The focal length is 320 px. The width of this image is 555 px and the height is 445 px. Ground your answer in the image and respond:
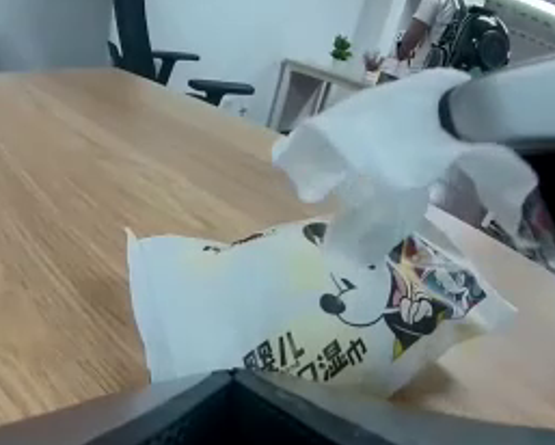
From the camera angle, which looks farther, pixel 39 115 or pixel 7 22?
pixel 7 22

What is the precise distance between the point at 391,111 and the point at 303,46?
112.63 inches

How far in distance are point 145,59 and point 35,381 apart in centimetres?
111.9

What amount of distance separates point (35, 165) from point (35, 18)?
1.211 meters

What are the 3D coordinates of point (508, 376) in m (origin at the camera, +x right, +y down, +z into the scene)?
(0.139, 0.090, 0.168)

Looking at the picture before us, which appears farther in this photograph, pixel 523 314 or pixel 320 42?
pixel 320 42

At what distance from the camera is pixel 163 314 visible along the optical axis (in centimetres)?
12.3

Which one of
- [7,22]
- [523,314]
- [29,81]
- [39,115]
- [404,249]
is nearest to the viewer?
[404,249]

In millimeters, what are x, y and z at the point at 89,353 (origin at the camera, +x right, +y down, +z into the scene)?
(-71, 52, 108)

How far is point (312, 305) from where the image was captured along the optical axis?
12.8cm

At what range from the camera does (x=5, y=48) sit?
83.8 centimetres

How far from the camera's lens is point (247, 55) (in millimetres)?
2055

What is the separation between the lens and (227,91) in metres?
1.078

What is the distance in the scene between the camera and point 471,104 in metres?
0.096

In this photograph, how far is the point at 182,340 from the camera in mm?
118

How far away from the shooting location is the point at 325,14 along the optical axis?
260.8 cm

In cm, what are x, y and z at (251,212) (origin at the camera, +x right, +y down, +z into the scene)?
(-1.9, -0.7, 23.6)

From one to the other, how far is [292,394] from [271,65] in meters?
2.558

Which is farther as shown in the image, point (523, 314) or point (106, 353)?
point (523, 314)

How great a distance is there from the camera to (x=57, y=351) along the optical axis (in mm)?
103

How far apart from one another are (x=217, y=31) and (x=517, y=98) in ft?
6.581

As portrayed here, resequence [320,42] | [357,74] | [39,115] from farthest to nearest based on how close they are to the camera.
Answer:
1. [320,42]
2. [357,74]
3. [39,115]

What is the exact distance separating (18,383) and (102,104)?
1.180ft
